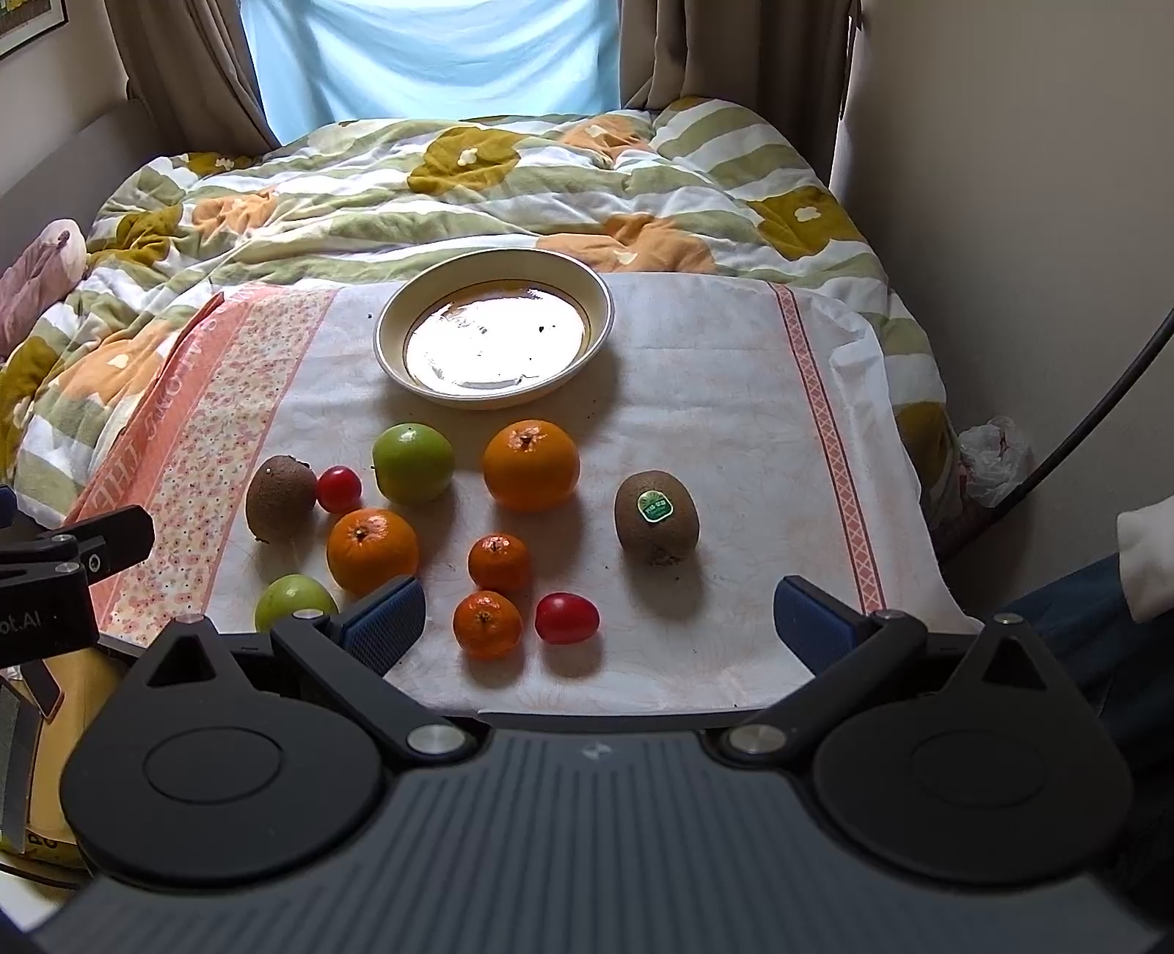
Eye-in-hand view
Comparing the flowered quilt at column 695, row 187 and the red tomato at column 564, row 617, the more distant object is the flowered quilt.
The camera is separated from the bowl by 47 cm.
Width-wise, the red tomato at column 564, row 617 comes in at 4 cm.
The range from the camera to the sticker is 32 cm.
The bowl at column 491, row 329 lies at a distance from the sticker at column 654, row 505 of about 24 cm.
